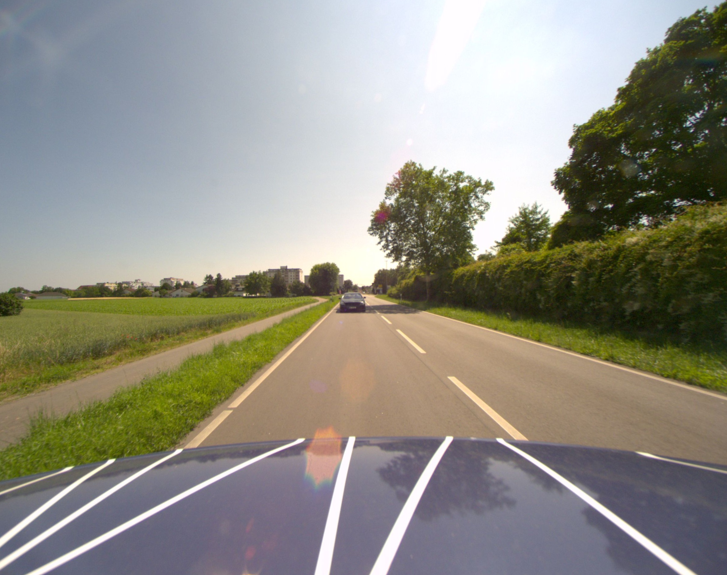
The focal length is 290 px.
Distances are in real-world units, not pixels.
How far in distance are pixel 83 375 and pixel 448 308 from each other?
18929 mm

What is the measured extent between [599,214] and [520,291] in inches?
197

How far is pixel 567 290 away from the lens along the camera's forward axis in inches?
412

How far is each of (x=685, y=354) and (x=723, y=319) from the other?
943mm

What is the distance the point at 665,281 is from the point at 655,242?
1094 millimetres

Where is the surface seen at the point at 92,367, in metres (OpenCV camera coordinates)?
(-8.67, 2.53, 8.80)

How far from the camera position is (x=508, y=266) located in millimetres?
14722

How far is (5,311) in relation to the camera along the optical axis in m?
35.3

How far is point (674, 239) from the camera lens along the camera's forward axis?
7.03 meters

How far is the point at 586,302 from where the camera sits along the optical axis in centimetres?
955

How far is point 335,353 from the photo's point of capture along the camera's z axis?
770cm

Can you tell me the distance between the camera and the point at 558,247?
1271 centimetres

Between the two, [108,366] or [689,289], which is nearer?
[689,289]

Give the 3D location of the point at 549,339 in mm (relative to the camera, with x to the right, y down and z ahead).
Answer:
(5406, 1509, 8582)

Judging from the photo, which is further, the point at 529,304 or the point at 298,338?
the point at 529,304

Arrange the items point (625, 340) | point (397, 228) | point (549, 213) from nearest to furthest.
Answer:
point (625, 340) → point (549, 213) → point (397, 228)

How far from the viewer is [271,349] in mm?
7373

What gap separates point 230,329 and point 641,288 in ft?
60.6

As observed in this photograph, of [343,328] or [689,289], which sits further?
[343,328]

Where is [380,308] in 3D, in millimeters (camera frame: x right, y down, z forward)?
(1424, 1858, 24808)

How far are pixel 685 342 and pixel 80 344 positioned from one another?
18.1m

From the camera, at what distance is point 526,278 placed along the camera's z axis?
500 inches

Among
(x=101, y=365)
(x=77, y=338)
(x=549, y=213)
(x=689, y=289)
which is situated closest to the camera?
(x=689, y=289)
